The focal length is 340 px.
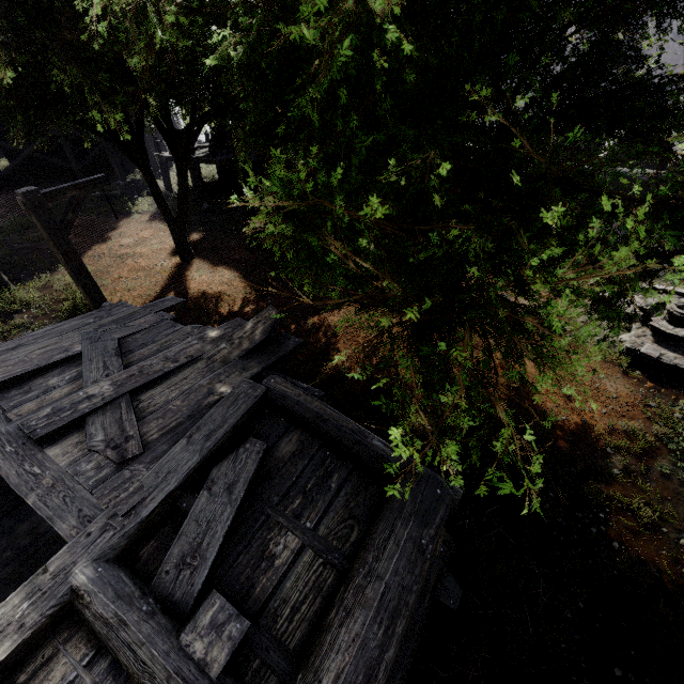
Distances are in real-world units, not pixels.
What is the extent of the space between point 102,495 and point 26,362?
3.00 metres

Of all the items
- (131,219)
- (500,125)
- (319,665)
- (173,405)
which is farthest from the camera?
(131,219)

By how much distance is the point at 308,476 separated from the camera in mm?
3514

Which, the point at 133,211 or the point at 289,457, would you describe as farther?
the point at 133,211

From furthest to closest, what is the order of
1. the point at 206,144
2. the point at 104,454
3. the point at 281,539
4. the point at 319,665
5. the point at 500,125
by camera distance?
the point at 206,144 → the point at 500,125 → the point at 104,454 → the point at 281,539 → the point at 319,665

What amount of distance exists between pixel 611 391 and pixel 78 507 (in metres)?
10.5

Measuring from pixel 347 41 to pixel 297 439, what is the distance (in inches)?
133

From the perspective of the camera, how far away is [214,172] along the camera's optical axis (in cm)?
2325

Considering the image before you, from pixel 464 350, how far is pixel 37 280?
16802mm

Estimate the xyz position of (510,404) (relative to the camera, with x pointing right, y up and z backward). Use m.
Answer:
(4.05, -1.50, -8.22)

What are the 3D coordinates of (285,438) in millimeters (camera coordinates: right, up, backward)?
(-618, -1065, -3766)

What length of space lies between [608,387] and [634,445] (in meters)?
1.67

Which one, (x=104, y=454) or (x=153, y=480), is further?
(x=104, y=454)

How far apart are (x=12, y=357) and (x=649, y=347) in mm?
13468

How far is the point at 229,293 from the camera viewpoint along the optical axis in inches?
479

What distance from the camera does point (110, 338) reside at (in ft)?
17.8

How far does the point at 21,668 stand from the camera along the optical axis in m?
2.43

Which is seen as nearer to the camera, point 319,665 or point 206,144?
point 319,665

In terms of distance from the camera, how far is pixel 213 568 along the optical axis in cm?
289

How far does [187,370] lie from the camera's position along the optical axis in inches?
191

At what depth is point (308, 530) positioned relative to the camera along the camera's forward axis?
3168 mm

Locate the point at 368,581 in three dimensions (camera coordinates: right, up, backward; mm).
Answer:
(197, -1803, -2570)

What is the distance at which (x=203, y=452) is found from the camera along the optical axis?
11.1 ft
